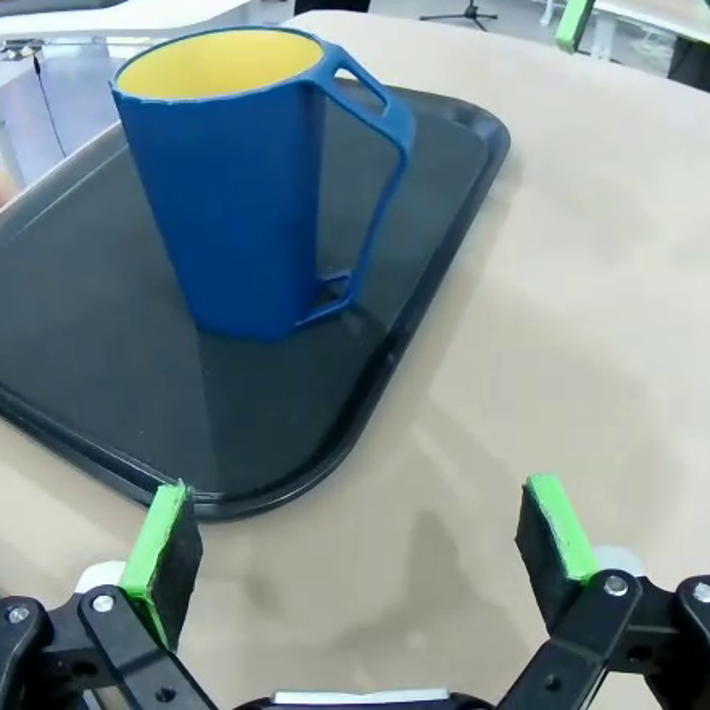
Question: Give your best guess for how wide the mug near (255, 179) is. A rough figure will do.
Answer: 102 mm

